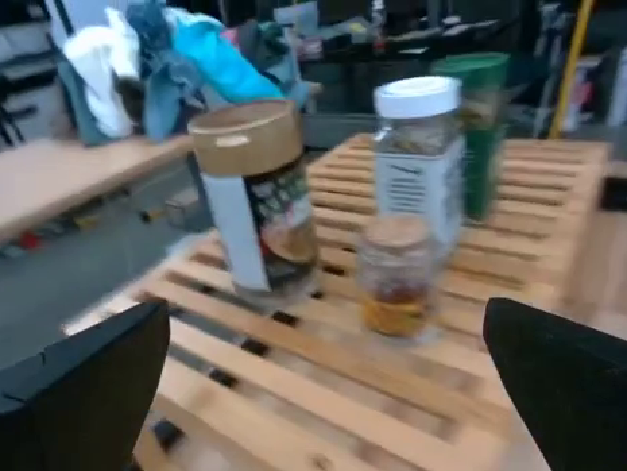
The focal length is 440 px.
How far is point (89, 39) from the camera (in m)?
1.22
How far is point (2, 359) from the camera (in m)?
1.76
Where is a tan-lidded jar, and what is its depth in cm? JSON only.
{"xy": [248, 142], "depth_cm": 21.4}
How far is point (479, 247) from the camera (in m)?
0.29
